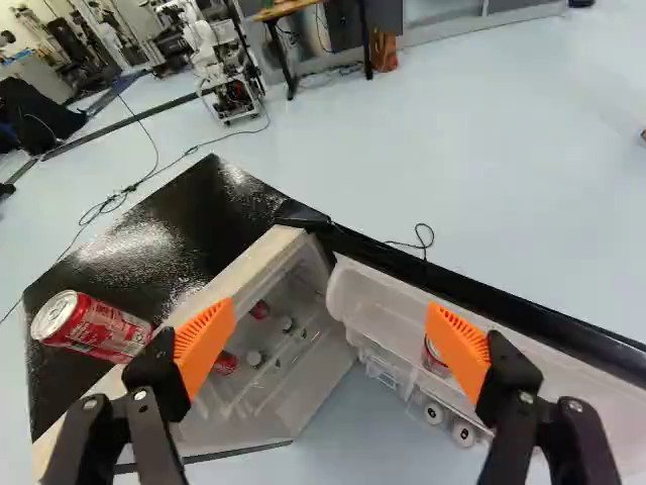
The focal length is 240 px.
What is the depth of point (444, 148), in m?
1.663
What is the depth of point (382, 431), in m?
0.830
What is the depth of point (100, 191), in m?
2.405
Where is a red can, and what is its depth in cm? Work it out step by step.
Position in the image: (99, 327)
Endpoints: (84, 354), (99, 300)
Size in the image = √((99 − 84)² + (354 − 300)²) = 56 px
Physical size ≈ 5.8 cm
Depth = focal length × physical size / size in the image = 240 × 5.8 / 56 = 24.9 cm
